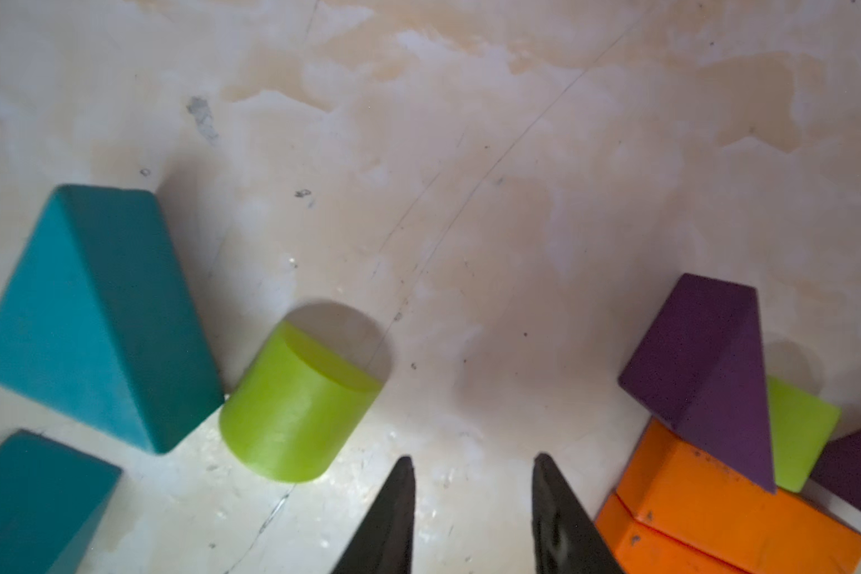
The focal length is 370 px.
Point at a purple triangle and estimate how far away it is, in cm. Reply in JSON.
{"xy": [704, 375], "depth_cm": 10.3}
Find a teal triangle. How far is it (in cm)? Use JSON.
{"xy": [90, 312], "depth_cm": 7.8}
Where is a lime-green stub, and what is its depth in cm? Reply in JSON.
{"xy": [797, 434], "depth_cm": 12.3}
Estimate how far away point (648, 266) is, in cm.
12.6
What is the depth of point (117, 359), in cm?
7.9
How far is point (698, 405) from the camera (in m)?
0.102
